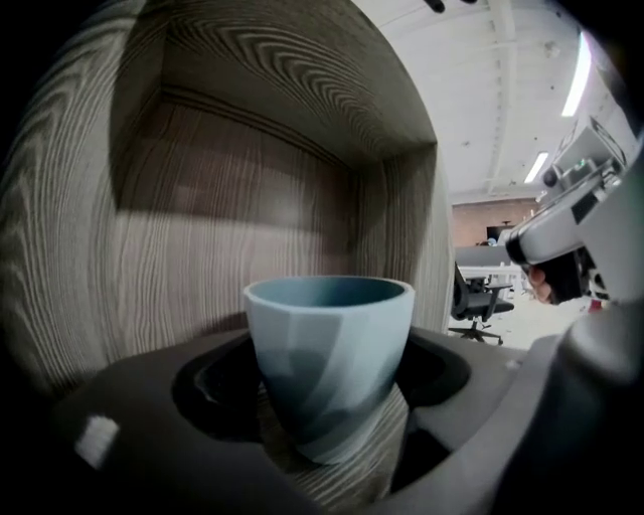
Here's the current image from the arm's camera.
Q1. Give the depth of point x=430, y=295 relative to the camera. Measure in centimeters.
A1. Close to 13.8 cm.

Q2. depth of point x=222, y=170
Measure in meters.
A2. Roughly 0.100 m.

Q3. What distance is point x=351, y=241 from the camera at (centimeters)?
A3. About 21.0 cm.

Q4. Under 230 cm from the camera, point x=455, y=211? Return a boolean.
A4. False

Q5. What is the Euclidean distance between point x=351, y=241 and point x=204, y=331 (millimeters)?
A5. roughly 192 mm

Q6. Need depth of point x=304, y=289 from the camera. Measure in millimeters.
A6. That's 115 mm.

